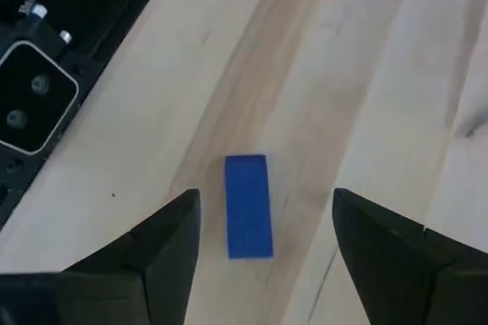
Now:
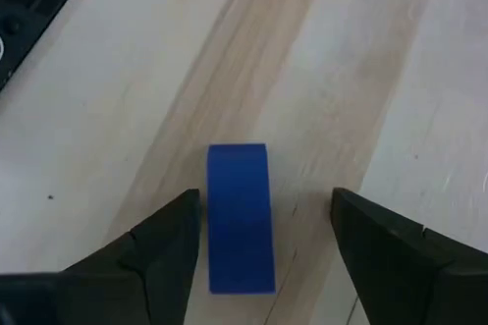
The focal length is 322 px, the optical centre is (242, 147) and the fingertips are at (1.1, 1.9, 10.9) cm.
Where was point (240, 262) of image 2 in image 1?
[249, 236]
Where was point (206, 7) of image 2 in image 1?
[220, 53]
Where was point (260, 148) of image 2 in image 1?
[261, 158]
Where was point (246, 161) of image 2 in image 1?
[251, 167]
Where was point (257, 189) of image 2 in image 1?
[259, 187]
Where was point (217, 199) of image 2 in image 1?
[233, 193]
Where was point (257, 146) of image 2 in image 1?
[259, 157]
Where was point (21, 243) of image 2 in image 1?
[94, 227]
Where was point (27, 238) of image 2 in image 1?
[99, 223]
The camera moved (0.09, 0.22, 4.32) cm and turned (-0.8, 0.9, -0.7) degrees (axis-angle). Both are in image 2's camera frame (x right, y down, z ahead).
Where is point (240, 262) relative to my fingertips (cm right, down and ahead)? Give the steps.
Same point in image 1: (249, 236)
Lens distortion: small
Corrected for the turn = (249, 236) rotated by (0.8, -0.9, 0.7) degrees = (243, 231)
Parallax in y = 231 − 262 = -31 px
Pixels from centre = 231 − 147 = 84 px
Depth = (focal length × move down − pixels from centre × move ahead) ÷ parallax = (322 × 0.22 − 84 × 4.32) ÷ (-31) = (70.84 − 362.88) ÷ (-31) = -292.04 ÷ (-31) = 9.4 cm
Right of the camera = (x − centre x) × depth ÷ focal length = (240 − 242) × 9.4 ÷ 322 = -0.1 cm
Down from the camera = (y − centre y) × depth ÷ focal length = (262 − 147) × 9.4 ÷ 322 = 3.4 cm
Offset = (right, down, depth) − fingertips = (-0.1, 3.4, 9.4) − (1.1, 1.9, 10.9) = (-1.2, 1.5, -1.5) cm
Between the fingers? yes
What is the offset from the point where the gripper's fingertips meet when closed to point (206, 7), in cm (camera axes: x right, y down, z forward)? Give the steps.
Same point in image 1: (220, 53)
Lens distortion: small
Corrected for the turn = (220, 53) rotated by (0.8, -0.9, 0.7) degrees = (216, 48)
Parallax in y = 48 − 7 = 41 px
Pixels from centre = 48 − 147 = -99 px
Depth = (focal length × move down − pixels from centre × move ahead) ÷ parallax = (322 × 0.22 − (-99) × 4.32) ÷ 41 = (70.84 − (-427.68)) ÷ 41 = 498.52 ÷ 41 = 12.2 cm
Right of the camera = (x − centre x) × depth ÷ focal length = (206 − 242) × 12.2 ÷ 322 = -1.4 cm
Down from the camera = (y − centre y) × depth ÷ focal length = (7 − 147) × 12.2 ÷ 322 = -5.3 cm
Offset = (right, down, depth) − fingertips = (-1.4, -5.3, 12.2) − (1.1, 1.9, 10.9) = (-2.5, -7.2, 1.3) cm
Between the fingers? no
